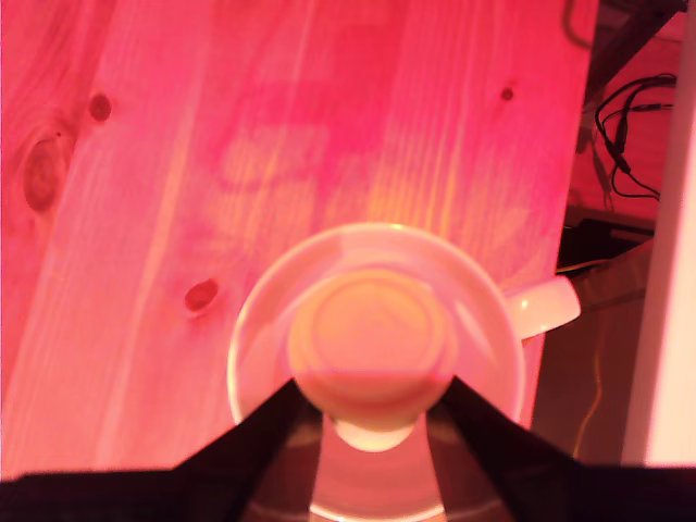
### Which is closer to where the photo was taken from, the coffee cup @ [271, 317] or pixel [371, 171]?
coffee cup @ [271, 317]

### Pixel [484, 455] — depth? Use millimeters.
80

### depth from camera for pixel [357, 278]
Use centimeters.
10.5

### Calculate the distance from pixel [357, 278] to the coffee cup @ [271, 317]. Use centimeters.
4.7

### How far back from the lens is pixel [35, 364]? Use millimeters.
220

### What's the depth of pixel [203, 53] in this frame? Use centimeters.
23.3

